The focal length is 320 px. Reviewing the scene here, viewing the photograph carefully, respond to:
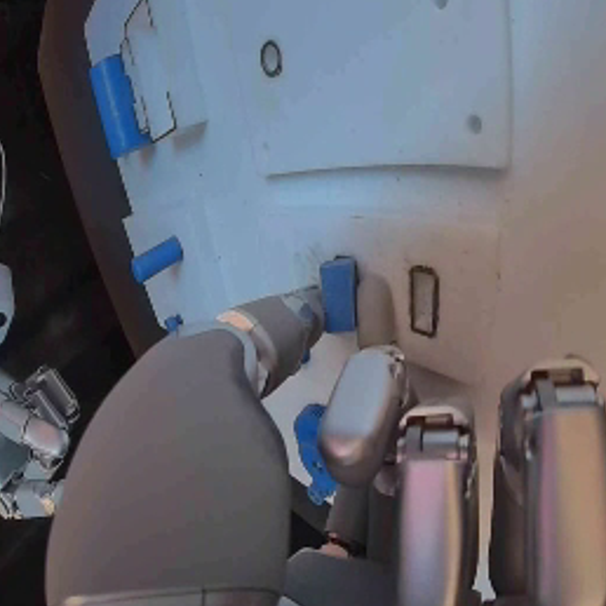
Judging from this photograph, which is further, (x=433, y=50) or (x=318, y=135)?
(x=318, y=135)

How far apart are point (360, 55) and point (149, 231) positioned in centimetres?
23.5

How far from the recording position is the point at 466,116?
8.4 cm

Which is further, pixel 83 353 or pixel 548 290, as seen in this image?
pixel 83 353

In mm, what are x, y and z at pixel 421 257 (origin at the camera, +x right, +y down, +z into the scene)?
(43, -14, 113)

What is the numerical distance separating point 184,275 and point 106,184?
220 millimetres

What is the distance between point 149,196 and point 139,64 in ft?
0.361

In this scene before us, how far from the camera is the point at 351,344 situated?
0.167m

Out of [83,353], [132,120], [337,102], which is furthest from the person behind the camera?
[83,353]

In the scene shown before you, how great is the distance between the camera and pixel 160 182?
9.63 inches

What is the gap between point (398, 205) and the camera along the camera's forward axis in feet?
0.388

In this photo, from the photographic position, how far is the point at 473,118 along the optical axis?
83 mm

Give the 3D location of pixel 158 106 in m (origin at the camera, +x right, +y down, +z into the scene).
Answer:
(-0.084, -0.095, 0.170)

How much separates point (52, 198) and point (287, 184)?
45.39 inches

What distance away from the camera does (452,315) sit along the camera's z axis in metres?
0.113

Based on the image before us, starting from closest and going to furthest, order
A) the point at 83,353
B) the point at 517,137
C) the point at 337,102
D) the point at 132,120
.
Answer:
the point at 517,137 < the point at 337,102 < the point at 132,120 < the point at 83,353

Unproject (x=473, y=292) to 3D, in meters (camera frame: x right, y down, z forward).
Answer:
(0.060, -0.005, 0.105)

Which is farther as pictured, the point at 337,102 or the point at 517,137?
the point at 337,102

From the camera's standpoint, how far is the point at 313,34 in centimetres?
10.6

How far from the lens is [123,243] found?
1.313 ft

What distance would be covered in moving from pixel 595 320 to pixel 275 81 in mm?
139

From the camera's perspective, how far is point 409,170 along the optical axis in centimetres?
11.0

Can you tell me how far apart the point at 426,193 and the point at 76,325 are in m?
1.270
